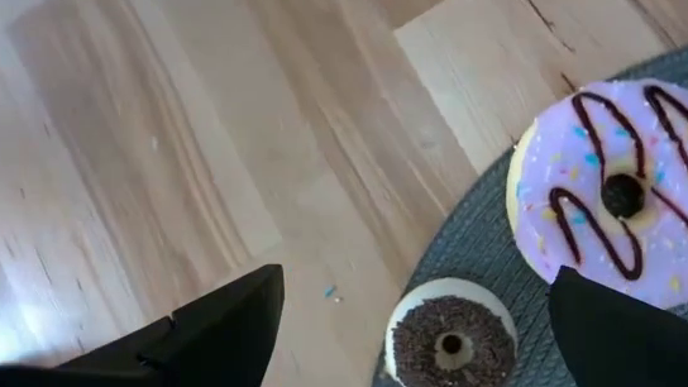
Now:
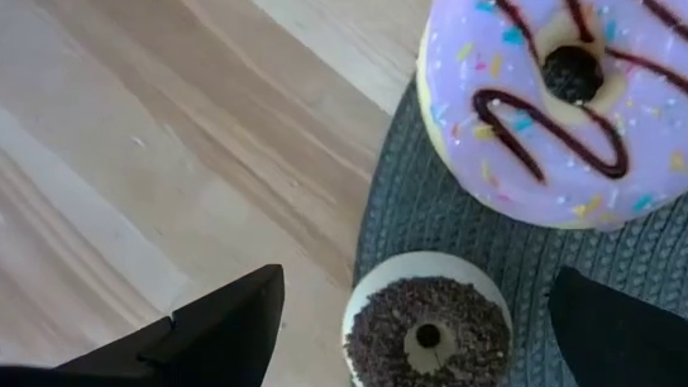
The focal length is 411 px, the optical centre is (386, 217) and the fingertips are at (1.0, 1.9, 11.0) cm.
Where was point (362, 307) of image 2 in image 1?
[416, 306]
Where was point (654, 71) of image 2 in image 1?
[680, 217]
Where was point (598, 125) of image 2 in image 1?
[629, 239]
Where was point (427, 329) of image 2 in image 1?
[451, 340]
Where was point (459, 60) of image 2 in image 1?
[550, 161]
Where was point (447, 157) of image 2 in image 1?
[515, 223]
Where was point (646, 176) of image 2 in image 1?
[650, 286]
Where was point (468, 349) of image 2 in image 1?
[482, 362]
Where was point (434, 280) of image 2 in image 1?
[476, 304]
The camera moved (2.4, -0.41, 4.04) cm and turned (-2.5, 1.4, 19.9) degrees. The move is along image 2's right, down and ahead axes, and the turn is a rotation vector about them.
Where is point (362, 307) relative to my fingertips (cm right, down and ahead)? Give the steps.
Same point in image 1: (416, 306)
Lens distortion: small
Without the rotation = (416, 306) rotated by (2.5, -1.4, -19.9) degrees = (431, 274)
Disparity in x = 431 - 362 = 69 px
Pixels from centre = 431 - 386 = 45 px
Depth = (focal length × move right - pixels from centre × move ahead) / disparity = (411 × 2.4 - 45 × 4.04) / 69 = (986.4 - 181.8) / 69 = 804.6 / 69 = 11.7 cm
Right of the camera = (x - centre x) × depth / focal length = (362 - 386) × 11.7 / 411 = -0.7 cm
Down from the camera = (y - centre y) × depth / focal length = (307 - 217) × 11.7 / 411 = 2.6 cm
Offset = (right, down, depth) - fingertips = (-0.7, 2.6, 11.7) - (1.0, 1.9, 11.0) = (-1.7, 0.7, 0.7) cm
Between the fingers? yes
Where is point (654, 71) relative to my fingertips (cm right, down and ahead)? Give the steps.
Same point in image 1: (680, 217)
Lens distortion: small
Without the rotation = (680, 217) rotated by (2.5, -1.4, -19.9) degrees = (647, 102)
Disparity in y = 102 - 71 = 31 px
Pixels from centre = 102 - 217 = -115 px
Depth = (focal length × move down - pixels from centre × move ahead) / disparity = (411 × (-0.41) - (-115) × 4.04) / 31 = (-168.51 - (-464.6)) / 31 = 296.09 / 31 = 9.6 cm
Right of the camera = (x - centre x) × depth / focal length = (654 - 386) × 9.6 / 411 = 6.3 cm
Down from the camera = (y - centre y) × depth / focal length = (71 - 217) × 9.6 / 411 = -3.4 cm
Offset = (right, down, depth) - fingertips = (6.3, -3.4, 9.6) - (1.0, 1.9, 11.0) = (5.3, -5.3, -1.4) cm
Between the fingers? no
